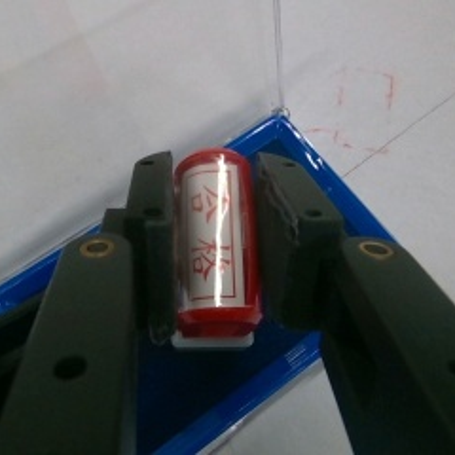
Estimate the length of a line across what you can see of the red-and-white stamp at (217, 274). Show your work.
Physical size ~ 5.3 cm
Opposite edges: (217, 148), (217, 347)
Size in the image = 347 - 148 = 199 px
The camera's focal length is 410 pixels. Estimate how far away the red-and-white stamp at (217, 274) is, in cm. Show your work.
Distance = focal length * physical size / size in the image = 410 * 5.3 / 199 = 10.9 cm
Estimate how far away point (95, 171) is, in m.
0.176
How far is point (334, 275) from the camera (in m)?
0.081
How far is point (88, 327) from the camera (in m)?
0.061
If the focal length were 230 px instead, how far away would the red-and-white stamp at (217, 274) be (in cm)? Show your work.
Distance = focal length * physical size / size in the image = 230 * 5.3 / 199 = 6.1 cm
